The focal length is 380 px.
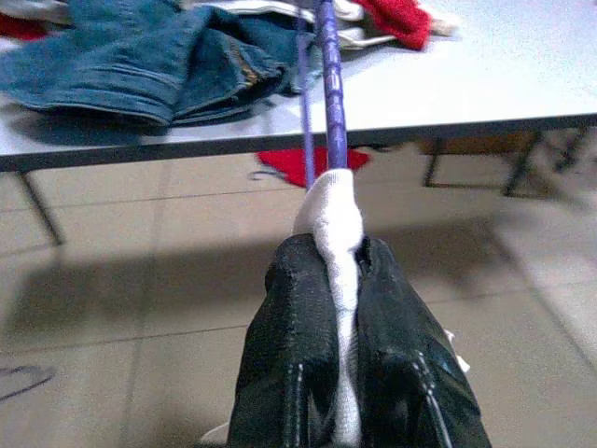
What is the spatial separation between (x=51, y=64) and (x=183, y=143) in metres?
0.154

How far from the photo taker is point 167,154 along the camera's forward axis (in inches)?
13.38

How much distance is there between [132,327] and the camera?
0.987m

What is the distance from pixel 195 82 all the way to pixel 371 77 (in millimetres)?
241

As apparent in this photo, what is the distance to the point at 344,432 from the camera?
62 mm

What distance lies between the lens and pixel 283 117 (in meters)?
0.373

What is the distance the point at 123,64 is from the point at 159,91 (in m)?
0.040

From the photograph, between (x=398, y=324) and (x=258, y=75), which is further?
(x=258, y=75)

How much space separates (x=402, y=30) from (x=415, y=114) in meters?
0.161

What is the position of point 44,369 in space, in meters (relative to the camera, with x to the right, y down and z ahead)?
(-0.618, 0.347, 0.899)

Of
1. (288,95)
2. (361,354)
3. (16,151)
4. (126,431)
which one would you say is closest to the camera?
(361,354)

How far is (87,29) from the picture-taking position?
1.230 ft

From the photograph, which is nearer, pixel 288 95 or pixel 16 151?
pixel 16 151

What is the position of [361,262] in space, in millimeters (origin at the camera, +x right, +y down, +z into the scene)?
(12, 8, 78)

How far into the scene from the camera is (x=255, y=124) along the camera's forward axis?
362mm

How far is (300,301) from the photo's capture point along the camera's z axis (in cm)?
6.5

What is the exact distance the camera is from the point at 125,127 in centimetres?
33.7
